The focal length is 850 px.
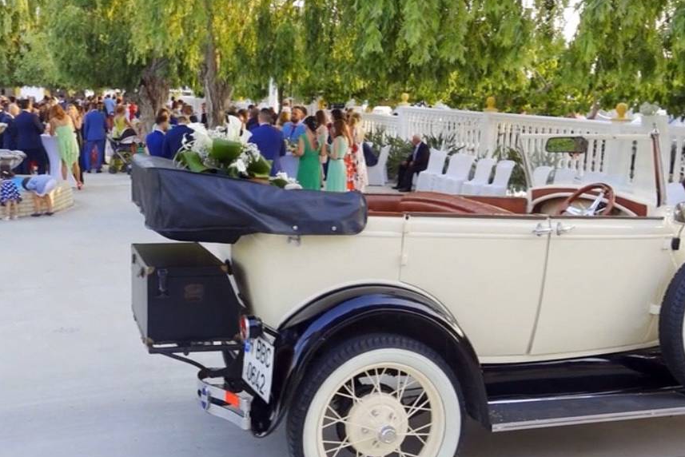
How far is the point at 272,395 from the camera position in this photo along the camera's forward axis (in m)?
3.85

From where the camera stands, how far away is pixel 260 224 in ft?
12.4

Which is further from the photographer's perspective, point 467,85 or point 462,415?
point 467,85

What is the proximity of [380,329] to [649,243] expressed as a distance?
1637 mm

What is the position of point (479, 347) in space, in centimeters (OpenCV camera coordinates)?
(71, 62, 434)

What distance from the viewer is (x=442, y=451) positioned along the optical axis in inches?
152

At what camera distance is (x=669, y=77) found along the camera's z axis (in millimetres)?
9801

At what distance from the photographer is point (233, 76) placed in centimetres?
1305

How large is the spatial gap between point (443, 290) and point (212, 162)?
4.19ft

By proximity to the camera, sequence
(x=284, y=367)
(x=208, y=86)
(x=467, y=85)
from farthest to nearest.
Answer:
1. (x=208, y=86)
2. (x=467, y=85)
3. (x=284, y=367)

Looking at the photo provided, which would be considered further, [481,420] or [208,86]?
[208,86]

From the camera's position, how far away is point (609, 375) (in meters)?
4.57

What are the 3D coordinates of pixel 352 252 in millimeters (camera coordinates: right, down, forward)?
(49, 115, 3971)

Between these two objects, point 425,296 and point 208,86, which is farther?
point 208,86

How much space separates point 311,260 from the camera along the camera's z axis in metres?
3.94

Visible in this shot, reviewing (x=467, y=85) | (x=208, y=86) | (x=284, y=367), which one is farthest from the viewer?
(x=208, y=86)

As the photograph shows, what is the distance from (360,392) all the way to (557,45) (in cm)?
643

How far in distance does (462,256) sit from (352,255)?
0.56 meters

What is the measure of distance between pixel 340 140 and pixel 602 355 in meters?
7.88

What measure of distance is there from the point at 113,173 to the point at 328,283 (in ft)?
49.6

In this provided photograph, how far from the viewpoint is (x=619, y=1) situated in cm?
839

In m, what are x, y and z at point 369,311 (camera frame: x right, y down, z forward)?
(0.12, 0.37, 3.72)

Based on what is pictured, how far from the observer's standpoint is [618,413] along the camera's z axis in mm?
4079
